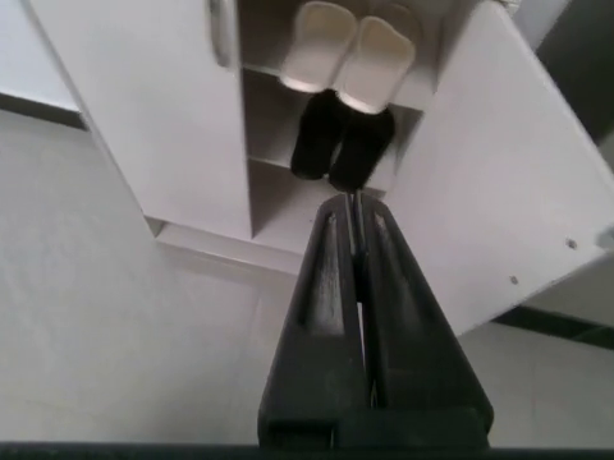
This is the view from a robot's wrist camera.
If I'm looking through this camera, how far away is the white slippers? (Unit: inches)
about 25.6in
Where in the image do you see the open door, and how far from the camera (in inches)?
(517, 192), 16.3in
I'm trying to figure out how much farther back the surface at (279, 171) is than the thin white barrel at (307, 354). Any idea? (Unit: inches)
thin white barrel not found
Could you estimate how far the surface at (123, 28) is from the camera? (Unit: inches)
about 20.9in
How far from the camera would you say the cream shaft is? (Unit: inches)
not in the image
